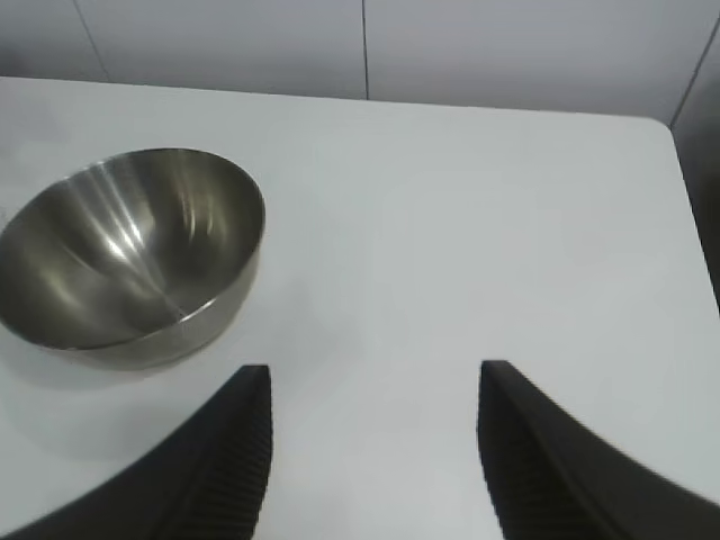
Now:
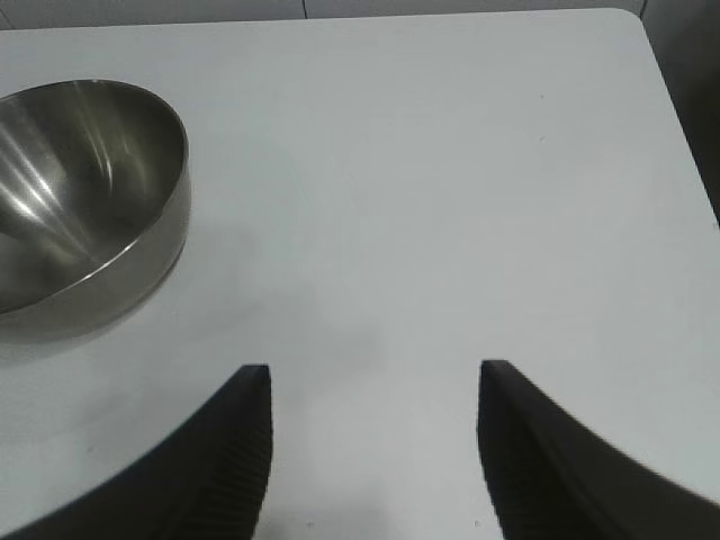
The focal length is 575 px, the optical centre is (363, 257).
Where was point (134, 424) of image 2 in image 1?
hidden
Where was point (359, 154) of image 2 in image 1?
[407, 234]
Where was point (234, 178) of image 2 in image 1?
[295, 242]
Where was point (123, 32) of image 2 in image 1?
[211, 95]
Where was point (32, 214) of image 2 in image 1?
[120, 254]
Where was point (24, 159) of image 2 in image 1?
[122, 205]
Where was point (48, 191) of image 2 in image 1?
[137, 235]
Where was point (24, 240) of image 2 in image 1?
[111, 275]
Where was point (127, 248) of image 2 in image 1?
[209, 302]
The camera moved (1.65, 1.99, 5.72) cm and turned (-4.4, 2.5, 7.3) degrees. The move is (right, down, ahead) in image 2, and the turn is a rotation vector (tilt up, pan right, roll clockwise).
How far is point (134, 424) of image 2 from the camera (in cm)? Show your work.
Match in image 1: hidden, so can't triangulate
Depth ≈ 35.2 cm
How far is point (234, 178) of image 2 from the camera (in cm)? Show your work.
Match in image 1: (295, 242)
Lens distortion: small
Corrected for the turn = (295, 242) rotated by (4.4, -2.5, -7.3) degrees = (265, 208)
Shift in x = 265 - 234 = 31 px
Pixels from centre = 265 - 363 = -98 px
Depth = (focal length · move right - pixels from centre · move ahead) / shift = (575 · 1.65 - (-98) · 5.72) / 31 = (948.75 - (-560.56)) / 31 = 1509.31 / 31 = 48.7 cm
